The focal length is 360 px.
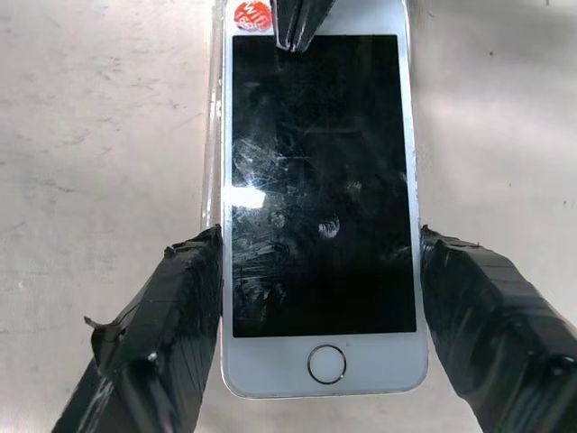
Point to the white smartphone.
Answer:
(317,207)

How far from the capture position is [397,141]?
0.097 meters

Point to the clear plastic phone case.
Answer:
(215, 118)

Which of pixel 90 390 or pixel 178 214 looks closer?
pixel 90 390

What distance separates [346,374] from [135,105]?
0.103 metres

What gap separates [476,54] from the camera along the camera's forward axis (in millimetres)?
122

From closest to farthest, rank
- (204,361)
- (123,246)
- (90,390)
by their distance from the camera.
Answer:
(90,390)
(204,361)
(123,246)

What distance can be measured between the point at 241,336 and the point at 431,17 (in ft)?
0.395

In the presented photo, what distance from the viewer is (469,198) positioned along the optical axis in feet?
0.386

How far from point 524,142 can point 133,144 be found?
0.131m

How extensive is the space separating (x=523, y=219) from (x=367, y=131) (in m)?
0.067

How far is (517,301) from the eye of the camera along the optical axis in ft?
0.204

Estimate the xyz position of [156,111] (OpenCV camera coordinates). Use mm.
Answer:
(-42, -34, 116)

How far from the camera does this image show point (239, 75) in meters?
0.096

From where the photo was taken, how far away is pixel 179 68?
11.7cm

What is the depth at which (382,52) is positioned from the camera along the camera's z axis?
9.9 cm

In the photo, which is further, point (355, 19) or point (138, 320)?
point (355, 19)

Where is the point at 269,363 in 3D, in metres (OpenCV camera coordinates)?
(-0.003, 0.035, 0.085)

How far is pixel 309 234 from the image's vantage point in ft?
0.303
